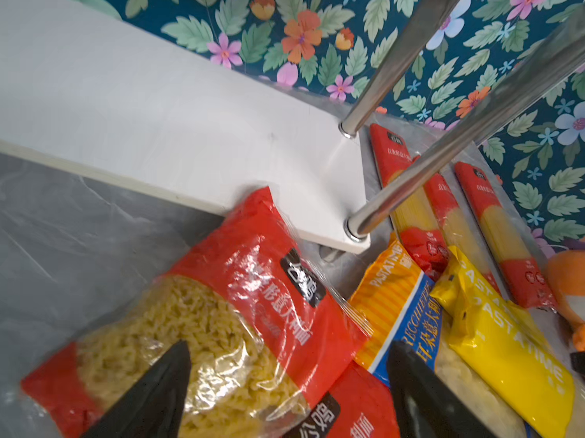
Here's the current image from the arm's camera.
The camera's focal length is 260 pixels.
How should I move, left or right, to get my gripper in line with the red short-pasta bag located at (x=256, y=278)? For the red short-pasta bag located at (x=256, y=278), it's left.
Going 0.07m along the direction the fingers point: short of the red short-pasta bag located at (x=256, y=278) still? Return a boolean. true
